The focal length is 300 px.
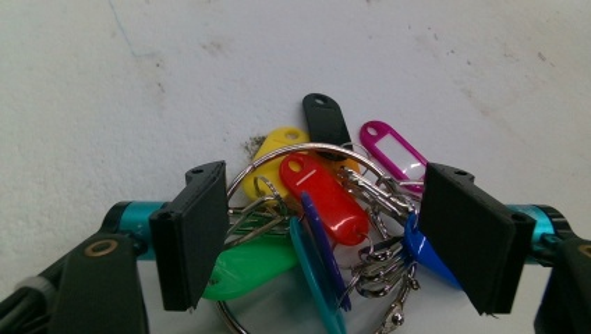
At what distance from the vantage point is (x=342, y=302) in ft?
0.38

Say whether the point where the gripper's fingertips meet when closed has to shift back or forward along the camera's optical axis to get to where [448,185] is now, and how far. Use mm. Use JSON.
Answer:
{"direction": "back", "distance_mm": 28}

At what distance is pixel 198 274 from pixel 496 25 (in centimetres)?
29.2

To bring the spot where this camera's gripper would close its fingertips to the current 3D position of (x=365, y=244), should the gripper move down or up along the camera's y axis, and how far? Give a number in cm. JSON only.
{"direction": "down", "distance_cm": 2.7}

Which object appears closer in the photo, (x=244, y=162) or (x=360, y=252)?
(x=360, y=252)

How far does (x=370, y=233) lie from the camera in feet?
0.45

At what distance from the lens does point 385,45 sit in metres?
0.21

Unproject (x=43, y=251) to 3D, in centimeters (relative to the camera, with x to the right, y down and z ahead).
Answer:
(-9.4, 3.2, 11.2)

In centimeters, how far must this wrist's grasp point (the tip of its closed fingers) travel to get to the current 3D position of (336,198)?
1.8

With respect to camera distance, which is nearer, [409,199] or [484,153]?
[409,199]

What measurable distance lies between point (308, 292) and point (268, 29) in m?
0.16

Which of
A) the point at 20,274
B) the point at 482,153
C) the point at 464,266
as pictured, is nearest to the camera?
the point at 464,266

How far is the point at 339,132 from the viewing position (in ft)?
0.50

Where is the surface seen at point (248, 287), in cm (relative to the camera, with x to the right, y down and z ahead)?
(-1.7, 4.5, 11.2)

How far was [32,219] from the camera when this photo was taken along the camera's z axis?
11.7 cm

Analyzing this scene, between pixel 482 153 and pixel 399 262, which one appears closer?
pixel 399 262

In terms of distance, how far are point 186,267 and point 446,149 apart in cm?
15.7

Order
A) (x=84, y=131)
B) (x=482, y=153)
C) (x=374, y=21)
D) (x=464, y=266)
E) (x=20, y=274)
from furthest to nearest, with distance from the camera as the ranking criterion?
1. (x=374, y=21)
2. (x=482, y=153)
3. (x=84, y=131)
4. (x=20, y=274)
5. (x=464, y=266)

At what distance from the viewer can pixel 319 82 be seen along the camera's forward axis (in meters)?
0.18

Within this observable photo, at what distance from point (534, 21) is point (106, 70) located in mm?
331

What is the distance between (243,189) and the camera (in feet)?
0.44

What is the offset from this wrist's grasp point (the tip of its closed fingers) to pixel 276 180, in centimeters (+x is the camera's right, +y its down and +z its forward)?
(-1.8, -0.2, 1.7)

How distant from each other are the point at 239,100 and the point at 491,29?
0.22 meters

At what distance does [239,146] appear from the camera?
0.488 ft

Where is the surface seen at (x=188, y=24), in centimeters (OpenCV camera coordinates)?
(-6.4, -8.5, 18.0)

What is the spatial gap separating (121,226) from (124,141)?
79 millimetres

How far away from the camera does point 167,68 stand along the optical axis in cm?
16.2
